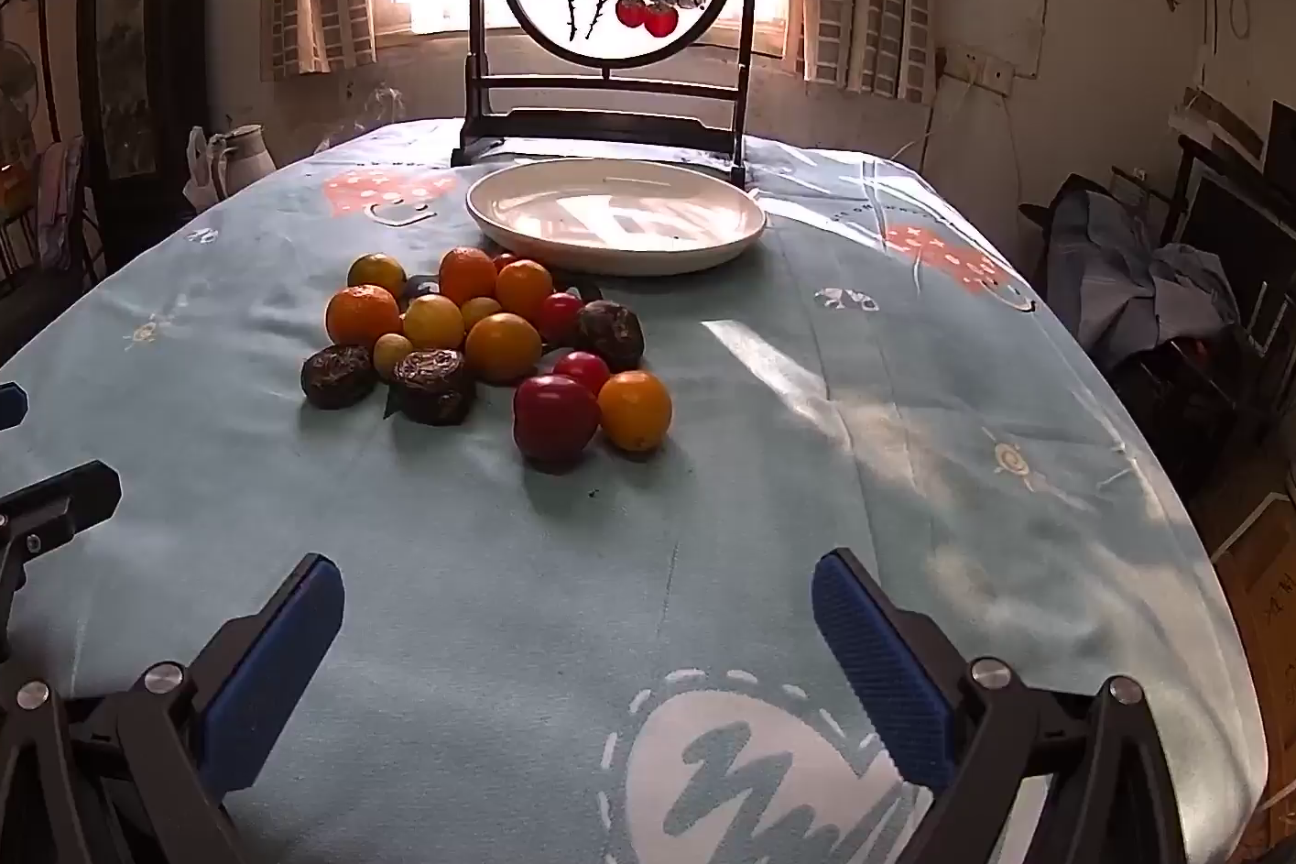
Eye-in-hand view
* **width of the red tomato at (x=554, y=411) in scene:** 0.038 metres
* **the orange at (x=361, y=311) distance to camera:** 0.306 metres
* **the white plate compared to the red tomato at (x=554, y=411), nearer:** the red tomato
